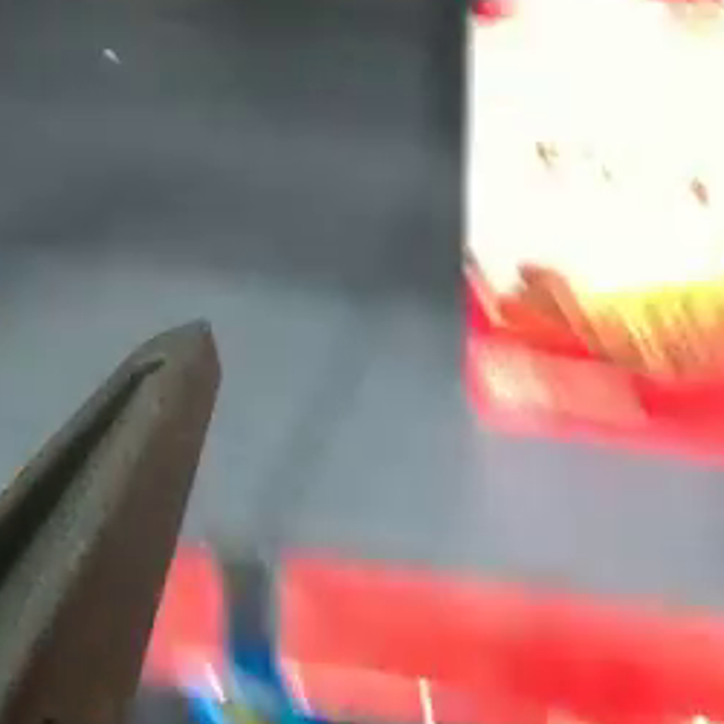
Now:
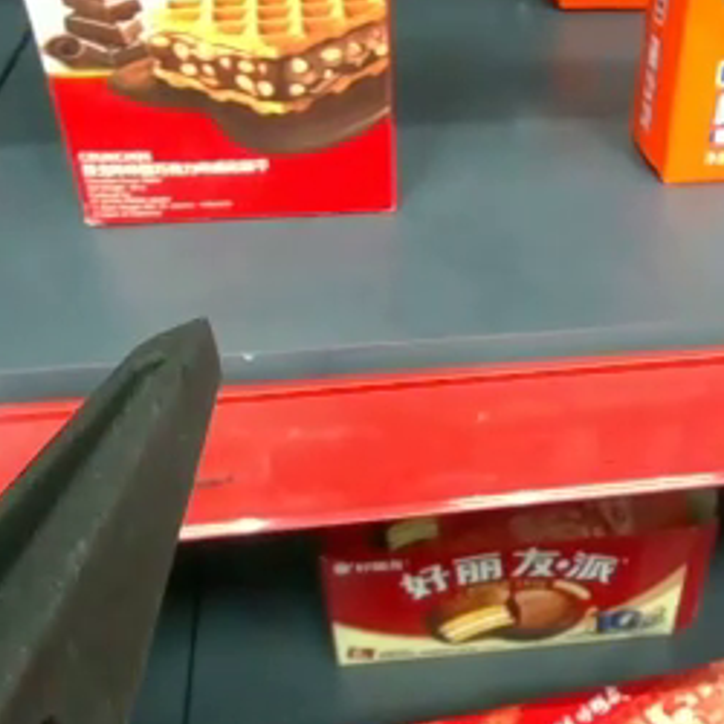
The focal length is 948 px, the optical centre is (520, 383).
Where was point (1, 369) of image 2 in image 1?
[396, 549]
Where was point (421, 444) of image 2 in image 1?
out of view
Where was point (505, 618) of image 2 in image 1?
out of view
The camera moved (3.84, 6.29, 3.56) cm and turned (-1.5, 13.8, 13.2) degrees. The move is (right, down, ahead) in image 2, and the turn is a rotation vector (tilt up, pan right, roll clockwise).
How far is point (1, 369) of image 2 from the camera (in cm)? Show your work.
Same point in image 1: (396, 549)
Lens distortion: small
Without the rotation = (396, 549) rotated by (1.5, -13.8, -13.2) degrees = (197, 585)
Shift in y = 585 - 369 = 216 px
Pixels from centre = 585 - 383 = 202 px
Depth = (focal length * move down - pixels from centre * move ahead) / shift = (948 * 6.29 - 202 * 3.56) / 216 = (5962.92 - 719.12) / 216 = 5243.8 / 216 = 24.3 cm
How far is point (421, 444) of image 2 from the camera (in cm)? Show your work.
Same point in image 1: out of view, so can't triangulate
Estimated depth: about 25.7 cm
